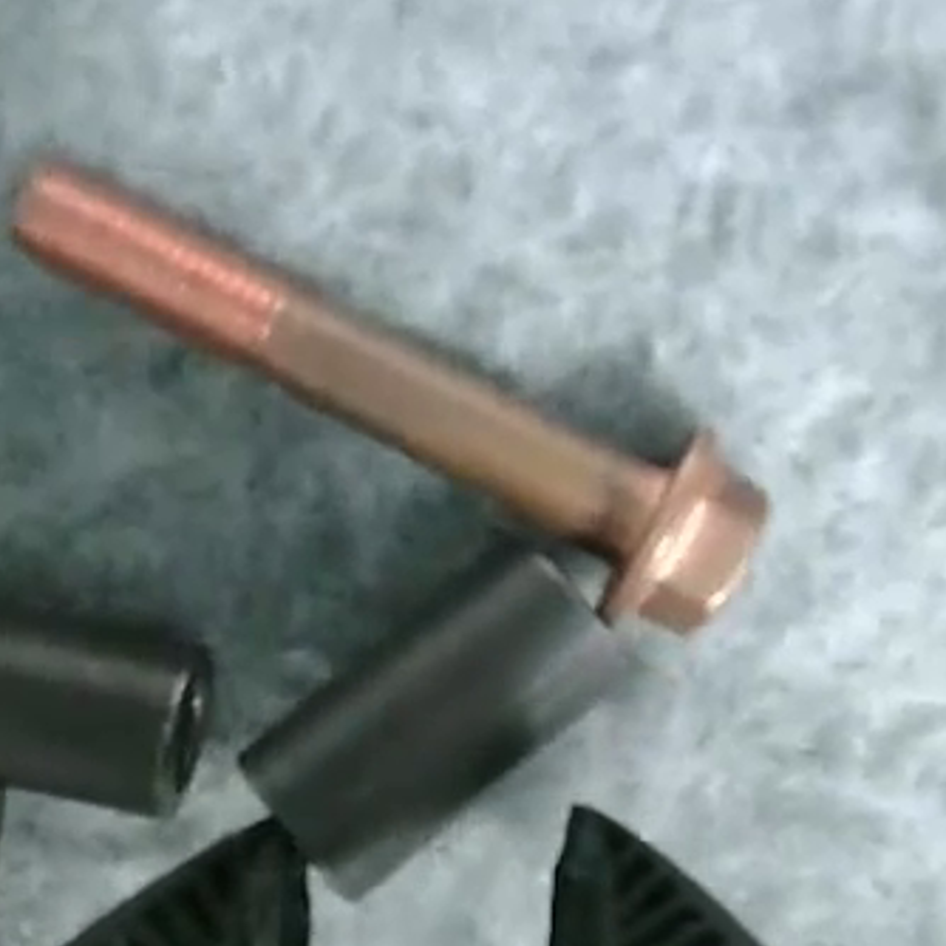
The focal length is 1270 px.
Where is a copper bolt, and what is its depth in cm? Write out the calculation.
Location: (369, 389)
Opposite edges: (92, 170), (738, 579)
Apparent span = √((738 - 92)² + (579 - 170)²) = 765 px
True span ≈ 7.2 cm
Distance from the camera = focal length × true span / apparent span = 1270 × 7.2 / 765 = 12.0 cm
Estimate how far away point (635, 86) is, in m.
0.118
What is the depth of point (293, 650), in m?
0.131
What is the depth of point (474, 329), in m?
0.123
